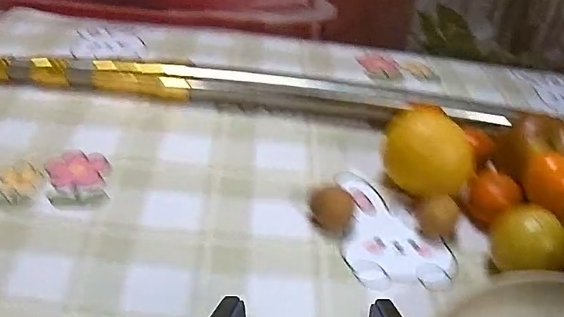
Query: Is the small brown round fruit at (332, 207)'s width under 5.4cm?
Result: yes
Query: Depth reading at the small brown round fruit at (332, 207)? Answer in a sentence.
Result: In camera coordinates, the small brown round fruit at (332, 207) has a depth of 31.5cm.
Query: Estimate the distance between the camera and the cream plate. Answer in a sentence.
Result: The z-distance from the camera to the cream plate is 27.3cm.
